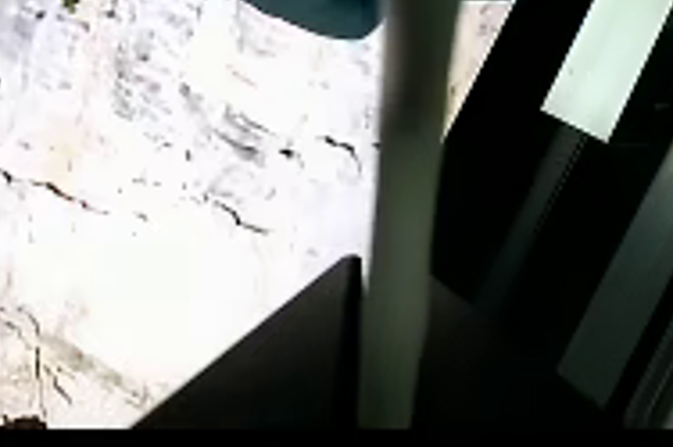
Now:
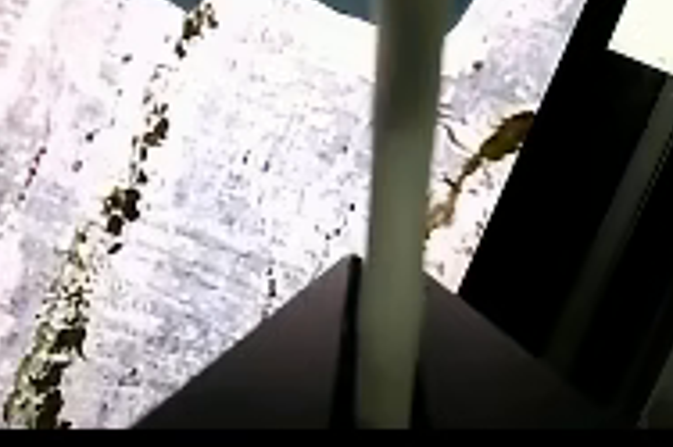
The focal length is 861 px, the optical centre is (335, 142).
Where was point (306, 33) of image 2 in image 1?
[215, 6]
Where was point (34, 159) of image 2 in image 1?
out of view
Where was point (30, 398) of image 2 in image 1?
out of view
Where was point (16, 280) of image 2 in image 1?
out of view
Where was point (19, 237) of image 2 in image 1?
out of view
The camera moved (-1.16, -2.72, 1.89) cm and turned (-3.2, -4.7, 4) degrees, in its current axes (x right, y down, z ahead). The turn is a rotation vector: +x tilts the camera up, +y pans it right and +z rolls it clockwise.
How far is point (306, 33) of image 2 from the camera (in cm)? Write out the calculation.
In image 1: (215, 6)
Lens distortion: small
With the camera's turn undone = (215, 6) rotated by (3.2, 4.7, -4) degrees = (275, -36)
Disparity in y = -36 - 33 = -69 px
Pixels from centre = -36 - 142 = -178 px
Depth = (focal length * move down - pixels from centre * move ahead) / disparity = (861 * (-2.72) - (-178) * 1.89) / (-69) = (-2341.92 - (-336.42)) / (-69) = -2005.5 / (-69) = 29.1 cm
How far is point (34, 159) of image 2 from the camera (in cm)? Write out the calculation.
In image 1: out of view, so can't triangulate
Estimated depth: about 28.8 cm
